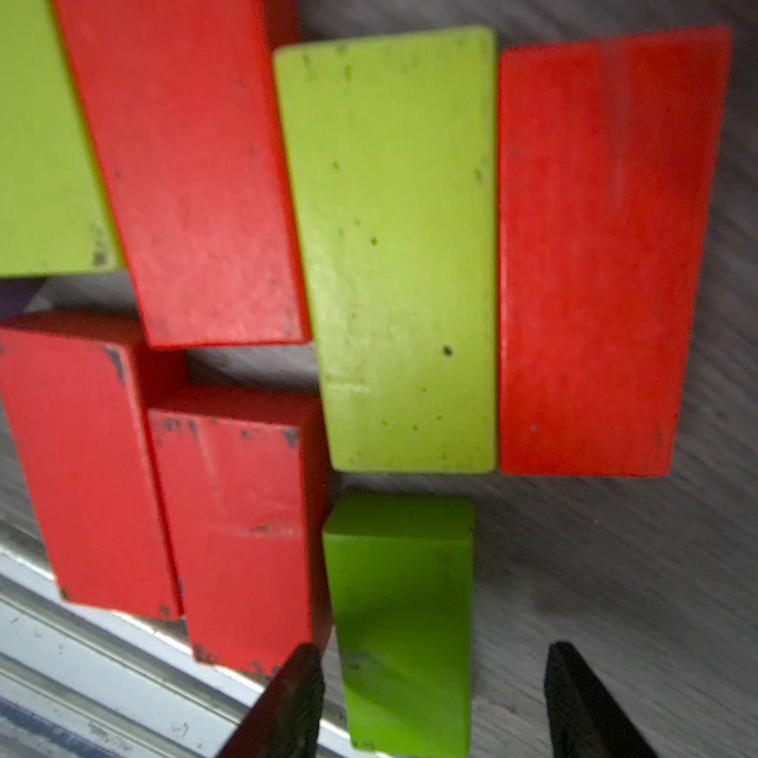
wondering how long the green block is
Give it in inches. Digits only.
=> 2.4
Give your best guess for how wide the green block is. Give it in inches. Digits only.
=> 1.1
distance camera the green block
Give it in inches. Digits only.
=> 3.5
